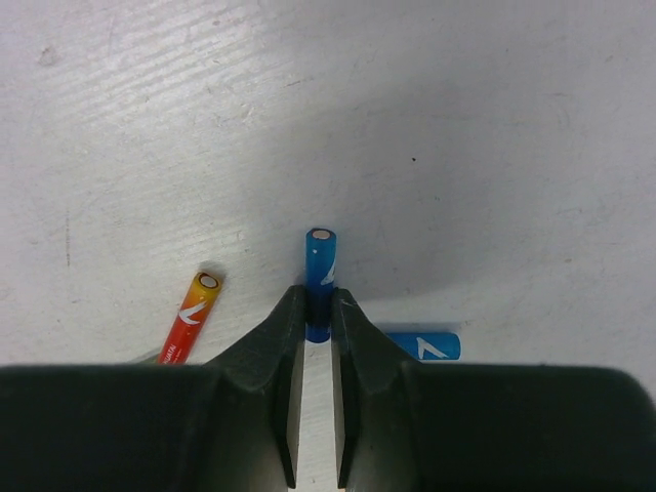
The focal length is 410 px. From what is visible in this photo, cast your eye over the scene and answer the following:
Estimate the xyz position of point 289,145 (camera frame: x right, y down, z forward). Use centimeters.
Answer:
(-1.1, -3.1, 12.5)

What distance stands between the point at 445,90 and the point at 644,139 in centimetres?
6.9

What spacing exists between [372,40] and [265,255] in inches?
3.00

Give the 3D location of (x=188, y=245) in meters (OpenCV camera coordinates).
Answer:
(-0.048, 0.000, 0.139)

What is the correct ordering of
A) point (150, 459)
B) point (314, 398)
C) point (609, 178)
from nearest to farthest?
point (150, 459)
point (609, 178)
point (314, 398)

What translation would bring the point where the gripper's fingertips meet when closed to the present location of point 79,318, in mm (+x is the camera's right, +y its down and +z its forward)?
(-91, 9, 2)

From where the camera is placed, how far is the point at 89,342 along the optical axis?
0.157m

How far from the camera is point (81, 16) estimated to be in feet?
0.349

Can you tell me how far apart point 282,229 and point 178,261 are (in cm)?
3.9

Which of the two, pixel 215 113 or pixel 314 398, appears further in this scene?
pixel 314 398

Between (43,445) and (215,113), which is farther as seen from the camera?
(215,113)

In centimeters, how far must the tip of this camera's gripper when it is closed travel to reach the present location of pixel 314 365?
3.7

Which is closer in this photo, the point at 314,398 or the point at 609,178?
the point at 609,178

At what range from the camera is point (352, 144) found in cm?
12.6

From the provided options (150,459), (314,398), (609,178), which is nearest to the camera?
(150,459)

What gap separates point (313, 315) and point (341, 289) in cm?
1.6

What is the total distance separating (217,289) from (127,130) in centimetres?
5.8

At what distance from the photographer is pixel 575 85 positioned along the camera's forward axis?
120 millimetres

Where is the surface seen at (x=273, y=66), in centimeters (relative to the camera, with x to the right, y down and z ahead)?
(-1.5, -5.1, 11.4)

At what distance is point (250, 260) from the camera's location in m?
0.143

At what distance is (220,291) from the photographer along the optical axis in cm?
14.9

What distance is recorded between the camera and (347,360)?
0.081 metres

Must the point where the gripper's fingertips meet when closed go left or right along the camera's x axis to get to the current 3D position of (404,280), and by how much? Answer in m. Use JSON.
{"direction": "right", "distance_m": 0.032}

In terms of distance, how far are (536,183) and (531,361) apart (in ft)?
0.268

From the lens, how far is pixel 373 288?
151mm

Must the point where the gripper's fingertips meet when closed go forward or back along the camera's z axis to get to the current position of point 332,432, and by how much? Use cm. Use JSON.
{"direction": "forward", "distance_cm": 3.8}

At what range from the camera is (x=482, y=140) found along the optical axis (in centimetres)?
12.7
